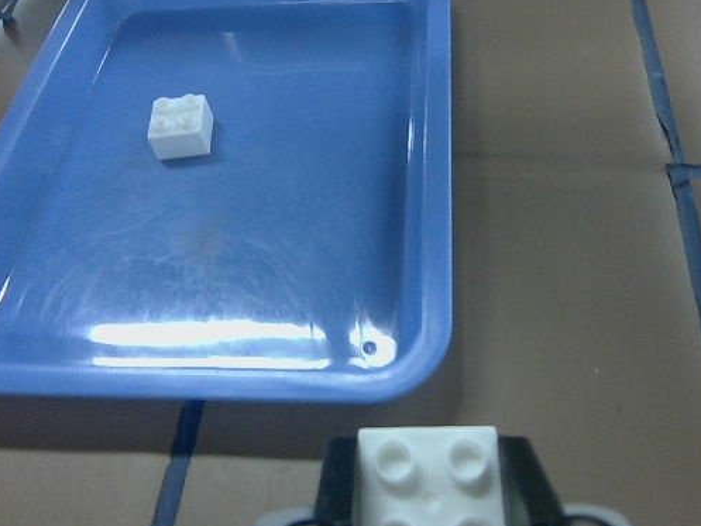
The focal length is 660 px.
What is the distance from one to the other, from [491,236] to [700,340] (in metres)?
0.11

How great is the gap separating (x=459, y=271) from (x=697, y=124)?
17.3 cm

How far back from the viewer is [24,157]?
396 mm

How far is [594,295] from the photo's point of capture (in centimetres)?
31.8

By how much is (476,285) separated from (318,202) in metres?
0.10

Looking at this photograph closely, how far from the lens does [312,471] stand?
28.6 cm

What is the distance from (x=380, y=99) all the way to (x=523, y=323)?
7.00 inches

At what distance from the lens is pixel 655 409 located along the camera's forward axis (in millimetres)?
283

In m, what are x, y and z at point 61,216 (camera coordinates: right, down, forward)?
(-0.168, -0.027, 0.390)

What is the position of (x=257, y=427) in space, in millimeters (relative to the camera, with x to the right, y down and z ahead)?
(-42, 74, 301)

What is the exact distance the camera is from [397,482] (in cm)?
14.6

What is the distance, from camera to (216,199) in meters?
0.38

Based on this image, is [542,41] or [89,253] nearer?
[89,253]

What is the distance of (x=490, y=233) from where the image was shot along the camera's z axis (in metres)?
0.35

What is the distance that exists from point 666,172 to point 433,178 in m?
0.14

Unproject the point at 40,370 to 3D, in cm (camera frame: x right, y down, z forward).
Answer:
(-13.7, 4.7, 29.9)

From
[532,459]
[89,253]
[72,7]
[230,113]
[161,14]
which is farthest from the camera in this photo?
[161,14]

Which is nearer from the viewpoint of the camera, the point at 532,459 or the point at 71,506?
the point at 532,459

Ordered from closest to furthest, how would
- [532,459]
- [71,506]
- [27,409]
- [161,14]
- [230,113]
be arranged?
[532,459] → [71,506] → [27,409] → [230,113] → [161,14]

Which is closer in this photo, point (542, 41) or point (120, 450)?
point (120, 450)

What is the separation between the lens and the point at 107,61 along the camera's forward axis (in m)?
0.47

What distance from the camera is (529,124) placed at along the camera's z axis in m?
0.39

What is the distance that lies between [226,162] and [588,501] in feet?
0.88
